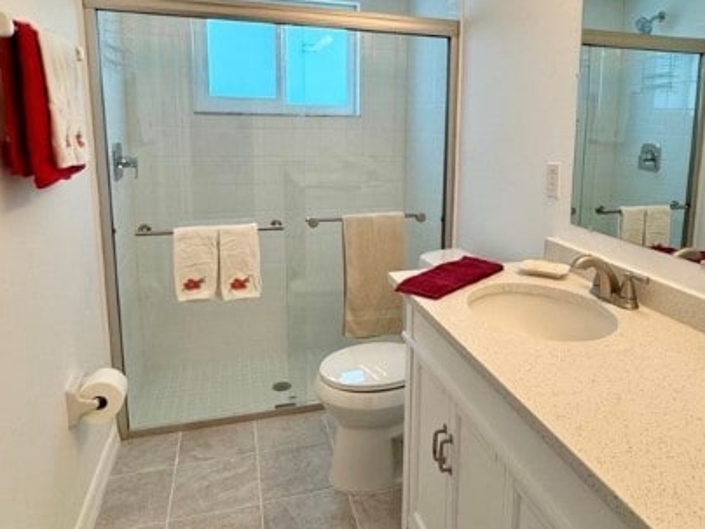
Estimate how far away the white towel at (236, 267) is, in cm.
235.5
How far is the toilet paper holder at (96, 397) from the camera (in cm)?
164.2
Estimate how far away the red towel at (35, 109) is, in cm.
118.5
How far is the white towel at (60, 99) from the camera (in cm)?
131.6
